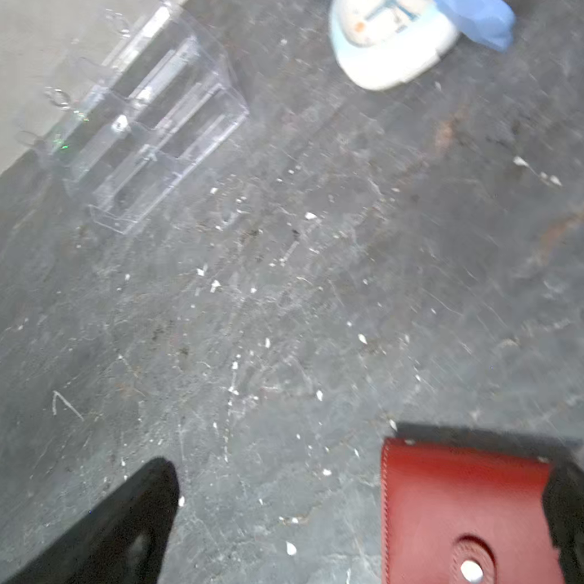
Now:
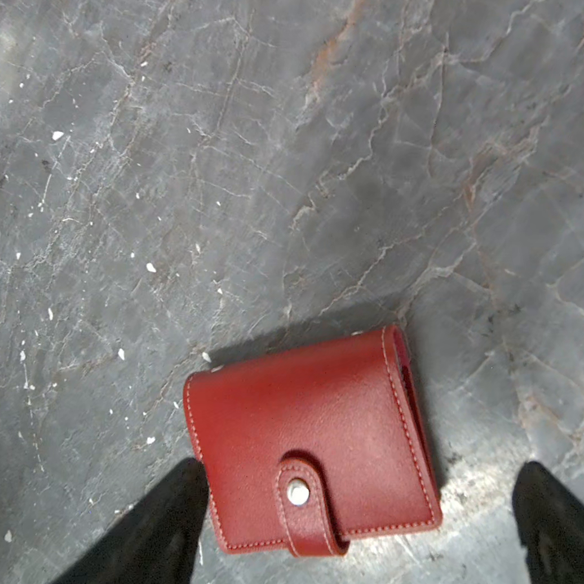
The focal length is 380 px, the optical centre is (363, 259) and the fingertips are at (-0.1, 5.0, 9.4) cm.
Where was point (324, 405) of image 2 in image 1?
[508, 510]
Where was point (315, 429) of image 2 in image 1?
[496, 527]
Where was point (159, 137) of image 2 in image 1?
[394, 245]
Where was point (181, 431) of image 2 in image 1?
[357, 475]
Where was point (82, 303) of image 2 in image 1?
[296, 344]
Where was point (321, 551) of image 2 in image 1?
out of view
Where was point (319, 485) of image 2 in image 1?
[492, 573]
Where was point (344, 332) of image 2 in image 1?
[524, 452]
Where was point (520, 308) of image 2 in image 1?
out of view
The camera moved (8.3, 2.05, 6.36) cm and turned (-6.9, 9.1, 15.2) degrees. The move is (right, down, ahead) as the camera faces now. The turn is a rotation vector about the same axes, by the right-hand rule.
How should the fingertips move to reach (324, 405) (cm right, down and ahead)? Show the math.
Same point in image 1: (508, 510)
Lens distortion: small
Without the rotation = (508, 510) rotated by (6.9, -9.1, -15.2) degrees = (484, 405)
Shift in x = 484 - 324 = 160 px
Pixels from centre = 484 - 363 = 121 px
Depth = (focal length · move right - pixels from centre · move ahead) / shift = (380 · 8.3 - 121 · 6.36) / 160 = (3154 - 769.56) / 160 = 2384.44 / 160 = 14.9 cm
Right of the camera ≈ -1.5 cm
Down from the camera ≈ 5.4 cm
From the fingertips = (right, down, depth) - fingertips = (-1.5, 5.4, 14.9) - (-0.1, 5.0, 9.4) = (-1.4, 0.4, 5.5) cm
Between the fingers? no
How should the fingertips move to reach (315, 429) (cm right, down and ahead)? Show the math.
Same point in image 1: (496, 527)
Lens distortion: small
Without the rotation = (496, 527) rotated by (6.9, -9.1, -15.2) degrees = (477, 422)
Shift in x = 477 - 315 = 162 px
Pixels from centre = 477 - 363 = 114 px
Depth = (focal length · move right - pixels from centre · move ahead) / shift = (380 · 8.3 - 114 · 6.36) / 162 = (3154 - 725.04) / 162 = 2428.96 / 162 = 15.0 cm
Right of the camera ≈ -1.8 cm
Down from the camera ≈ 6.3 cm
From the fingertips = (right, down, depth) - fingertips = (-1.8, 6.3, 15.0) - (-0.1, 5.0, 9.4) = (-1.7, 1.3, 5.6) cm
Between the fingers? no
